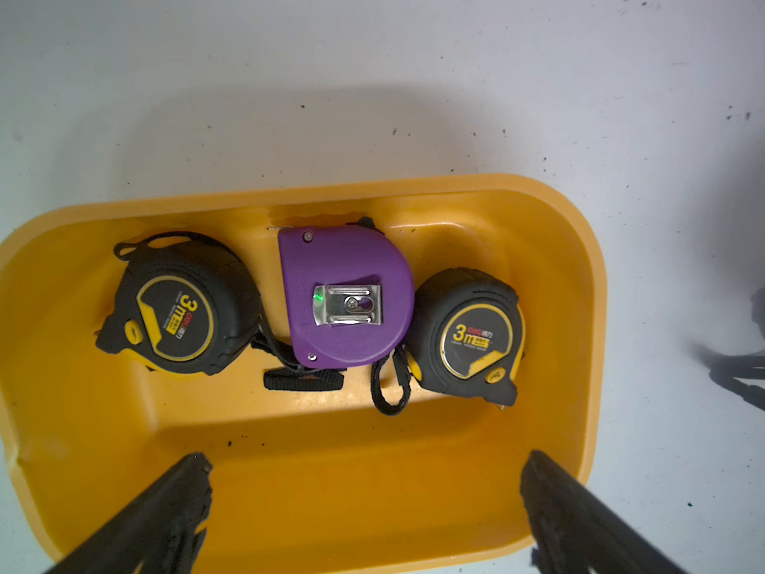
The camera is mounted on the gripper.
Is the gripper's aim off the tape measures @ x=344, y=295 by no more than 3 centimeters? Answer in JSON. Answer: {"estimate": true}
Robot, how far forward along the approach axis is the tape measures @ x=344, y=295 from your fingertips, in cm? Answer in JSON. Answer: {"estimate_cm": 7.7}
